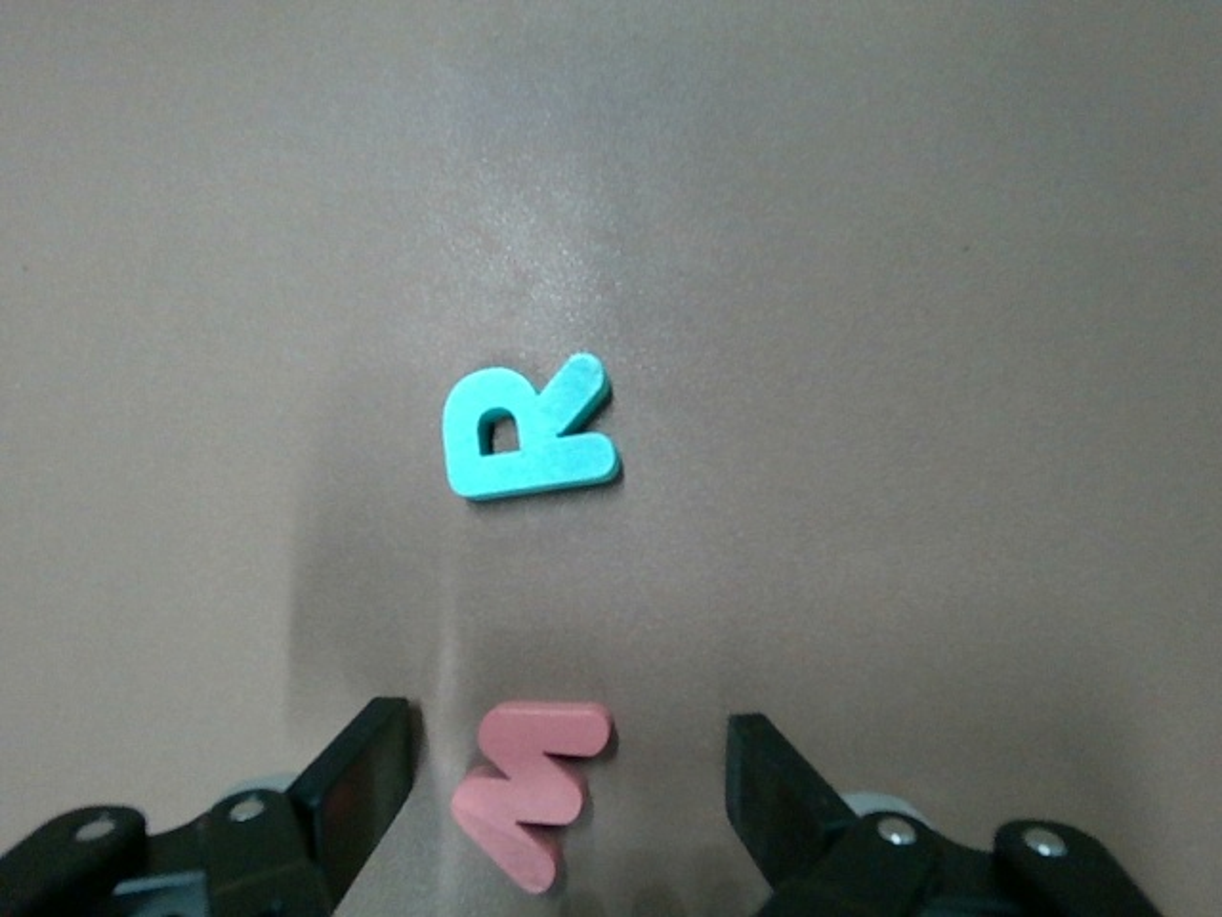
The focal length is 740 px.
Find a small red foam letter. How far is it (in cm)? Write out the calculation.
Position in the image: (503, 803)
Opposite edges: (495, 860), (555, 703)
Size in pixels = √((555 - 495)² + (860 - 703)²) = 168 px
Actual size ≈ 3.2 cm
Distance from the camera = focal length · actual size / size in pixels = 740 · 3.2 / 168 = 14.1 cm
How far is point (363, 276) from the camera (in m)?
0.161
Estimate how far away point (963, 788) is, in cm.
14.1
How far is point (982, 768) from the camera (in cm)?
14.1
